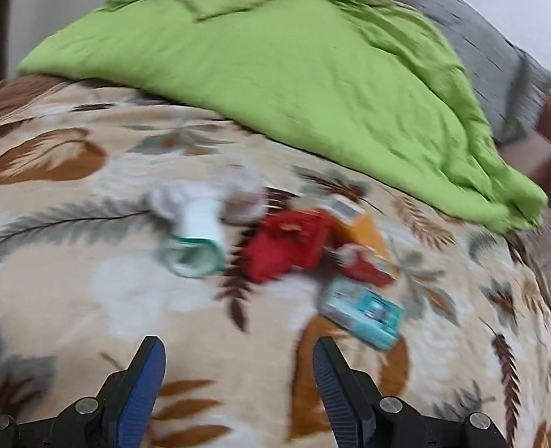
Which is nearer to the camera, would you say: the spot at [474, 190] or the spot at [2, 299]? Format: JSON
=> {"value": "spot at [2, 299]"}
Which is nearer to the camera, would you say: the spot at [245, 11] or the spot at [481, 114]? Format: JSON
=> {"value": "spot at [245, 11]"}
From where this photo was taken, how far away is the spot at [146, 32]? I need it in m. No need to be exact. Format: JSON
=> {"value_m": 0.47}
